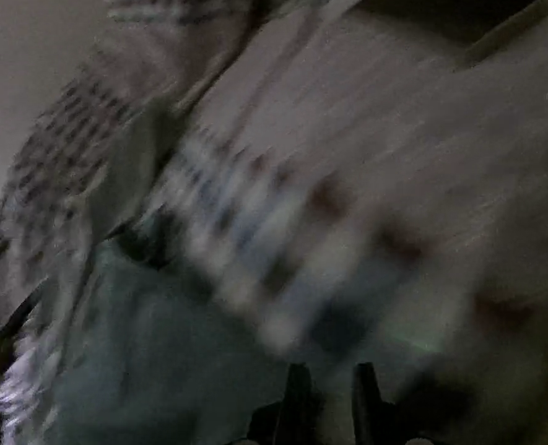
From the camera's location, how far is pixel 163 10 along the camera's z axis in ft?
2.238

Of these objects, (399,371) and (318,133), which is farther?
(318,133)

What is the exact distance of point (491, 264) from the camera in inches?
4.40

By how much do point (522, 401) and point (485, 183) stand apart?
8.2cm

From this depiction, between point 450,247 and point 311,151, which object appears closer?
point 450,247

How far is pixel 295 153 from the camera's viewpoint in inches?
8.86

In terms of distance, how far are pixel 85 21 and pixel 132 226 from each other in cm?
105.3

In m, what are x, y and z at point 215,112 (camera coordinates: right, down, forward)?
(-0.087, -0.159, 0.528)

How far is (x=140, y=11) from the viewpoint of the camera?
28.25 inches

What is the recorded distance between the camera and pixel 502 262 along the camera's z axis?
109 mm

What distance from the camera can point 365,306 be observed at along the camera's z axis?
14.1cm

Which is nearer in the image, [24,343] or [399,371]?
[399,371]

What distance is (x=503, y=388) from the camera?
0.089 m

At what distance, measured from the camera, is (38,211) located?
2.909 ft

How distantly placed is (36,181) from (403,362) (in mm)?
1074

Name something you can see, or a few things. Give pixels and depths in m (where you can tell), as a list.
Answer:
- checked sheet (273, 231): 0.206 m
- pale green garment (137, 342)

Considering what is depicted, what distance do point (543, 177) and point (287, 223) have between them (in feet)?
0.413

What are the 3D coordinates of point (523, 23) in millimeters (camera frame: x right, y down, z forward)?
(124, -112, 149)
